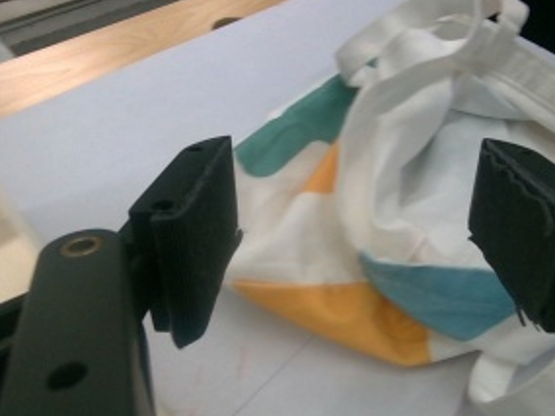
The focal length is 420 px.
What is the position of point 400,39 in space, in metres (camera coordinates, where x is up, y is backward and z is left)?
(0.101, -0.247, -0.074)

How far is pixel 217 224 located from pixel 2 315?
0.136 feet

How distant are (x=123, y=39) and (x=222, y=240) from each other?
435mm

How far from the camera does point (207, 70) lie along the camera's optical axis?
413mm

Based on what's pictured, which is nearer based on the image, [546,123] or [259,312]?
[259,312]

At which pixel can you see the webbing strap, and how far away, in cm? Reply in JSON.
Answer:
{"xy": [419, 14], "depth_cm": 29.7}

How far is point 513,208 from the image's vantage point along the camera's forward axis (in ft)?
0.29

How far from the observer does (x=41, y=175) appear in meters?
0.33

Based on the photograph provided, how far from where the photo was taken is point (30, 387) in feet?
0.18

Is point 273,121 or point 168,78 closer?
point 273,121

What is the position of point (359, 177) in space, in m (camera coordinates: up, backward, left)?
(0.019, -0.260, -0.051)

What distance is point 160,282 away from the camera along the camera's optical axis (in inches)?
3.36

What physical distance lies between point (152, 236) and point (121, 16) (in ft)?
5.80

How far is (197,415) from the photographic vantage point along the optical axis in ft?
0.77

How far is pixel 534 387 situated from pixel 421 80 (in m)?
0.21

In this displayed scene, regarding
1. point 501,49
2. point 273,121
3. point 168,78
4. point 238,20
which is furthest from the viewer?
point 238,20

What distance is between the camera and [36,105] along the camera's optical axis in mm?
375

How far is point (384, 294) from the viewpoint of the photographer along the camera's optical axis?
0.24m
